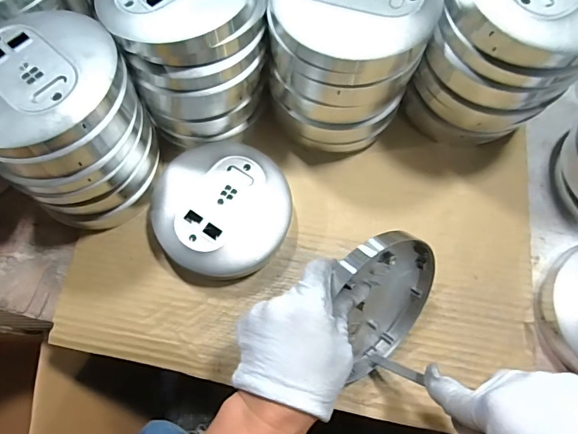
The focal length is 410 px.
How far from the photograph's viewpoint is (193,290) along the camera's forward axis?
0.398 meters

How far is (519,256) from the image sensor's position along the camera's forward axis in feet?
1.424

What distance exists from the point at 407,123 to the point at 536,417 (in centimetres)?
31.2

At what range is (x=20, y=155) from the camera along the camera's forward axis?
30.3cm

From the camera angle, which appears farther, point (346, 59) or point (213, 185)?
point (213, 185)

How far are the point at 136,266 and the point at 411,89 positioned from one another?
329mm

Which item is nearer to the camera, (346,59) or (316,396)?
(316,396)

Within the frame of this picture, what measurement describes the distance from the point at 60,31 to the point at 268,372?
303 mm

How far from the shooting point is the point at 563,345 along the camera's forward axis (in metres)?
0.398

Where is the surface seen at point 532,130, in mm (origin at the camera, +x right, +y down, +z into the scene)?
(262, -95, 484)

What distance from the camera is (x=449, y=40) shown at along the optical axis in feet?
1.197

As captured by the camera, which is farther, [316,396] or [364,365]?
[364,365]

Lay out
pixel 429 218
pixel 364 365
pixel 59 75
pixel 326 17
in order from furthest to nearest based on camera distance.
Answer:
pixel 429 218, pixel 364 365, pixel 326 17, pixel 59 75

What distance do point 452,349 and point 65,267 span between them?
38.1cm

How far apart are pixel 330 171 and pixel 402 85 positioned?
109mm

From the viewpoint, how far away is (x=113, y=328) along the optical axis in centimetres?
38.5

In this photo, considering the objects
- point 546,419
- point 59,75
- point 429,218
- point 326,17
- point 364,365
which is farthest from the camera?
point 429,218

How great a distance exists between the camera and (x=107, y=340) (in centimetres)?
38.2

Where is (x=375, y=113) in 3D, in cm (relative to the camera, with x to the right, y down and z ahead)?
(8.2, -10.0, 41.4)

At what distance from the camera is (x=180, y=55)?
0.347 metres

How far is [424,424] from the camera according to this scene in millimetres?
373

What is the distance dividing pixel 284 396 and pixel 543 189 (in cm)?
36.3

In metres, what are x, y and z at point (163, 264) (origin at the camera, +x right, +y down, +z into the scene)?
(-0.126, 0.048, 0.403)
